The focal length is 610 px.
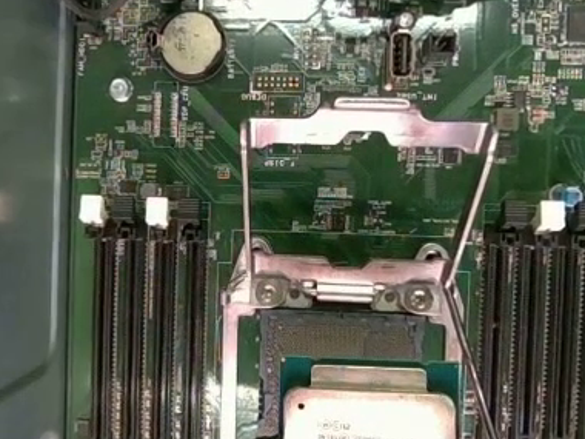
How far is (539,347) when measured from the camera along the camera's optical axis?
0.638 ft

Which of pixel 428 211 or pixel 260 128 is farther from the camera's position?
pixel 428 211

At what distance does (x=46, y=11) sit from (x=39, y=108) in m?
0.030

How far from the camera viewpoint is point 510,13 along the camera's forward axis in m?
0.198

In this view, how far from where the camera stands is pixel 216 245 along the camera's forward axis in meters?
0.198

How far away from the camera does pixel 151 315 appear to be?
0.197 m

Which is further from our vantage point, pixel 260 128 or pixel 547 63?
pixel 547 63

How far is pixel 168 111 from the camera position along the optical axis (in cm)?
19.8

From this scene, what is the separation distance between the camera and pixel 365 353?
19.4 centimetres

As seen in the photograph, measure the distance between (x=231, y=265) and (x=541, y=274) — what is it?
9.6 centimetres

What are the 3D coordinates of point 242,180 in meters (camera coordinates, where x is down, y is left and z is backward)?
(-0.012, 0.016, -0.198)

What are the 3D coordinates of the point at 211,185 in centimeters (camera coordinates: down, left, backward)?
(-1.1, 2.7, -19.8)

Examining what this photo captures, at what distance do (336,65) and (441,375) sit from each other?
101 millimetres

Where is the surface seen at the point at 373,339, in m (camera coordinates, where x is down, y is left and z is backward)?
(0.038, -0.025, -0.193)

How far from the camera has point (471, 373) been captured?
7.52 inches

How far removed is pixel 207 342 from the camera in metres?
0.198

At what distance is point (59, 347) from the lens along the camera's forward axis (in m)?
0.196

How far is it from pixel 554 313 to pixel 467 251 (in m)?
0.032

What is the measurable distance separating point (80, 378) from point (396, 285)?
0.354 ft

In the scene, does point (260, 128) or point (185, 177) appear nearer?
point (260, 128)

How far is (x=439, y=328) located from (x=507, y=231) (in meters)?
0.037
